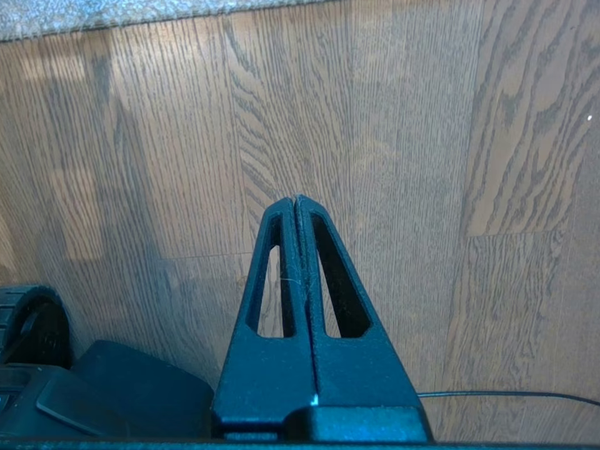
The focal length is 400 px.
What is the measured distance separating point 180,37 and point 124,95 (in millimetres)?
88

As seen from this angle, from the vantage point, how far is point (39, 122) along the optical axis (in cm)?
42.7

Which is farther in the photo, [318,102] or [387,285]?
[387,285]

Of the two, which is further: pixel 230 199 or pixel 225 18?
pixel 230 199

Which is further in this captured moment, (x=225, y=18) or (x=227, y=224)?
(x=227, y=224)

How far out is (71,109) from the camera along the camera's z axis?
42.4cm

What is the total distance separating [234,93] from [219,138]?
52 millimetres

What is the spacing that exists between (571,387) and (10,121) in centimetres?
82.1

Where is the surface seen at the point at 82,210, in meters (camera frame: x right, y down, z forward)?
(-0.269, -0.018, 0.472)

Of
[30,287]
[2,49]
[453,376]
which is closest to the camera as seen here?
[2,49]

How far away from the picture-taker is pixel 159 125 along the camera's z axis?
17.16 inches

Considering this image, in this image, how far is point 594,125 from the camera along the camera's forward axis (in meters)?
0.459

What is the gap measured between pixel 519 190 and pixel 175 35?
413mm

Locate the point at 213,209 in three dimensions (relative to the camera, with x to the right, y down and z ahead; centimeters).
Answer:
(-10.6, -1.8, 47.9)

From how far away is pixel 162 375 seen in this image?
0.531m

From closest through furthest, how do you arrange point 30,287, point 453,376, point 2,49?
point 2,49 < point 30,287 < point 453,376

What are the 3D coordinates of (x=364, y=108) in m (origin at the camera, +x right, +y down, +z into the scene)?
(0.067, -0.124, 0.437)

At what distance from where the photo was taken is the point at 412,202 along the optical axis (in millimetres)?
482

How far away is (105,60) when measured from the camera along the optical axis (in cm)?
40.5

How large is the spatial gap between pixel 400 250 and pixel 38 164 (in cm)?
44.7

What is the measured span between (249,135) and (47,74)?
0.226 meters

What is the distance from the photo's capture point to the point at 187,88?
421mm

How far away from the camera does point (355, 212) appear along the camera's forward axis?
485mm
